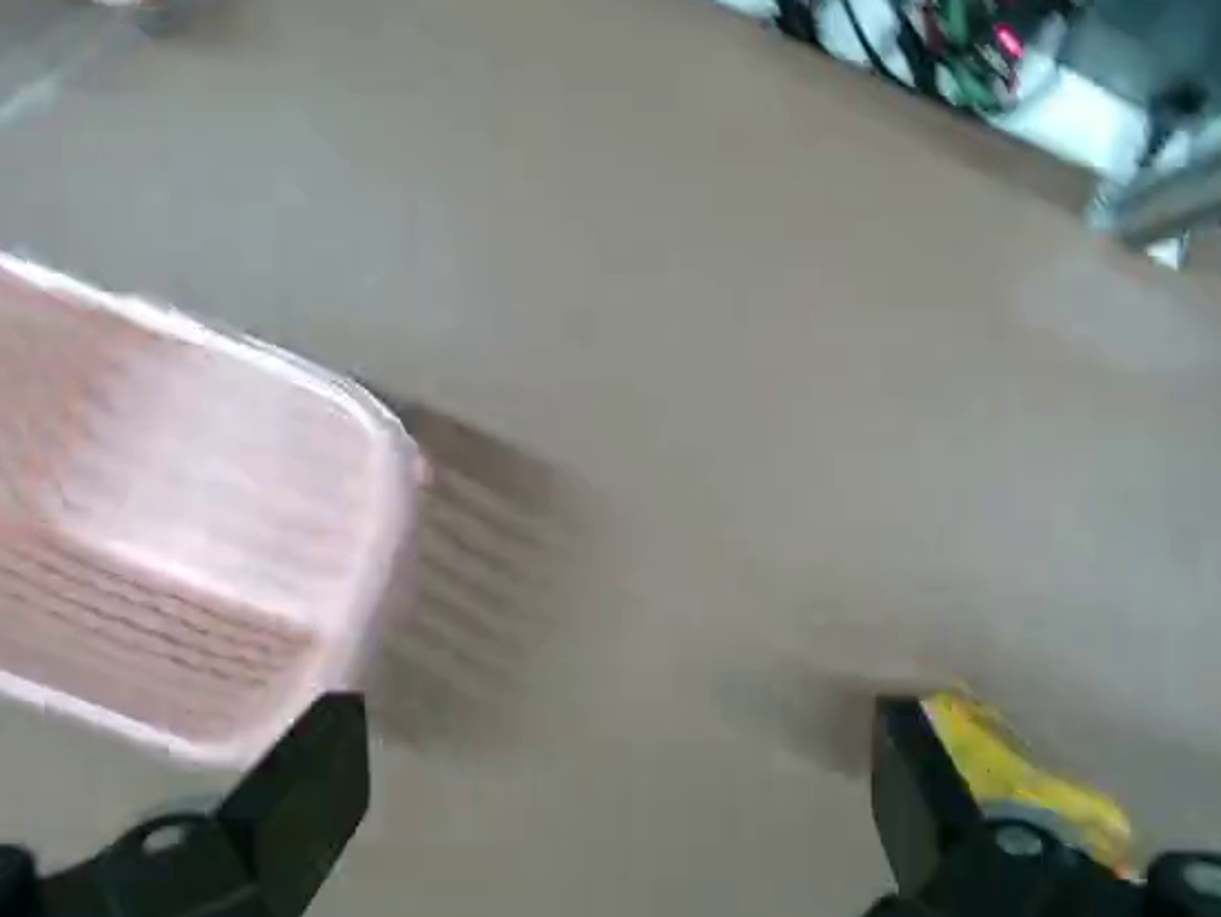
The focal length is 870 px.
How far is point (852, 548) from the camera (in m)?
0.604
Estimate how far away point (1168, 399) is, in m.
0.615
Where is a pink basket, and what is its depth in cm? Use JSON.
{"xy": [185, 504], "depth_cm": 57.5}
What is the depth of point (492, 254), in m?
0.591
